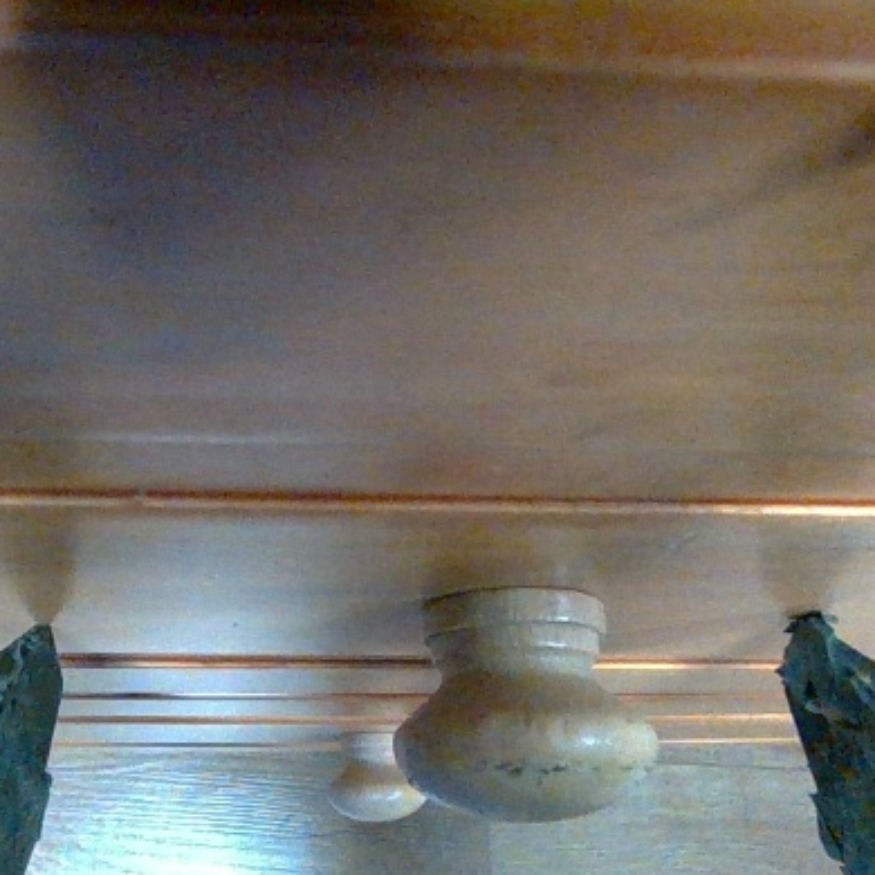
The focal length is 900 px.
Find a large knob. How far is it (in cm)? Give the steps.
Pixel: (523, 707)
Edge pixels: (526, 588), (526, 820)
Size in the image = 820 − 588 = 232 px
Physical size ≈ 2.2 cm
Distance from the camera = focal length × physical size ÷ size in the image = 900 × 2.2 ÷ 232 = 8.5 cm
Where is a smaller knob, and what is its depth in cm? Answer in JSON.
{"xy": [375, 793], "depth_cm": 22.1}
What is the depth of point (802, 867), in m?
0.38
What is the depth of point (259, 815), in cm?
38.3
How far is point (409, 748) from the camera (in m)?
0.09
